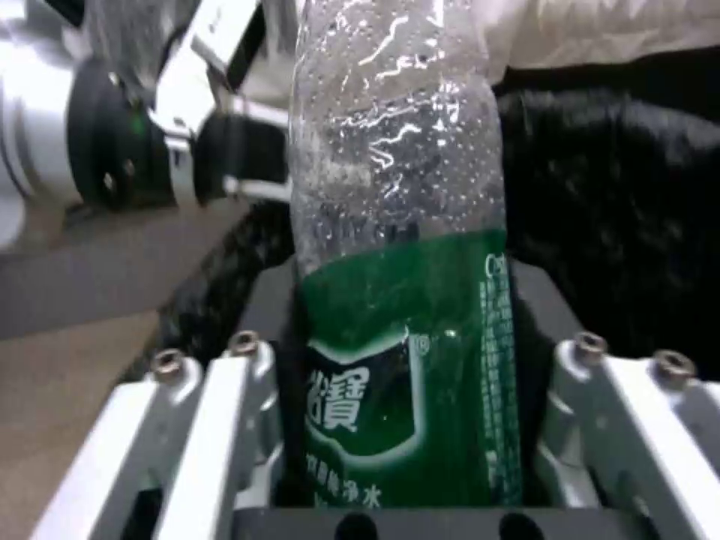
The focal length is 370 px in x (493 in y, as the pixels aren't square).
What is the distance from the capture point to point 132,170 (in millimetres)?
208

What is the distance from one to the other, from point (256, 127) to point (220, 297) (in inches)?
2.91

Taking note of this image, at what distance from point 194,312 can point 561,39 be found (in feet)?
2.21

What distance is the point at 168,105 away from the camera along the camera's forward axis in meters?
0.20

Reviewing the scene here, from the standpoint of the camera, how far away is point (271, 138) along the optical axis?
204mm

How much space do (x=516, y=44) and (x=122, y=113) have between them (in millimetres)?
583

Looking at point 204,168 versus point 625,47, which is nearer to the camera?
point 204,168

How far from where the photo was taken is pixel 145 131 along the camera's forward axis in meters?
0.20

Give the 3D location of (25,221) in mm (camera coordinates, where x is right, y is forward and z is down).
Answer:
(-196, 210, -22)

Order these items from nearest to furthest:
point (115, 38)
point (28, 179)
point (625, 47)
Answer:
point (28, 179) < point (115, 38) < point (625, 47)

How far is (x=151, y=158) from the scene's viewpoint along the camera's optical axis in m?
0.21

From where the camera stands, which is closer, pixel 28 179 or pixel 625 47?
pixel 28 179

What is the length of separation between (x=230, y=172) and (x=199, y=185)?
31 mm

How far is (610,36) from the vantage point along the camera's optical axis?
25.48 inches

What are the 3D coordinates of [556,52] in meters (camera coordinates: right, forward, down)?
(0.338, 0.630, -0.288)

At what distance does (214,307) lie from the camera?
19.9 centimetres

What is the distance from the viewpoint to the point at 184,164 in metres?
0.21
